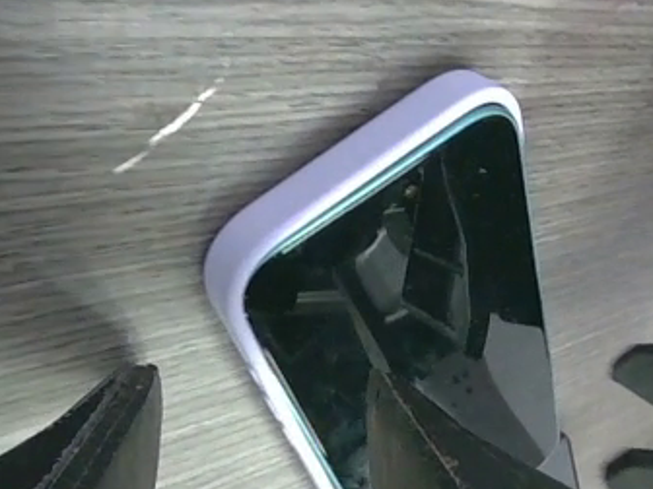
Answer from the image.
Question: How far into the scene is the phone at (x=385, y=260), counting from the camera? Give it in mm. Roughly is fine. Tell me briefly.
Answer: It's 157 mm away.

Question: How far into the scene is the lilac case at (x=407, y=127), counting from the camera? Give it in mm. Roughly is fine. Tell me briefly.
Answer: It's 146 mm away.

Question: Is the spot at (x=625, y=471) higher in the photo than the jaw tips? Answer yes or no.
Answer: No.

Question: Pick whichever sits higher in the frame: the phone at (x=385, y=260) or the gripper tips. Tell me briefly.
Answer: In the frame, the phone at (x=385, y=260) appears higher than the gripper tips.

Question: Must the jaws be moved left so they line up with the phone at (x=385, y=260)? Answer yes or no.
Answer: No

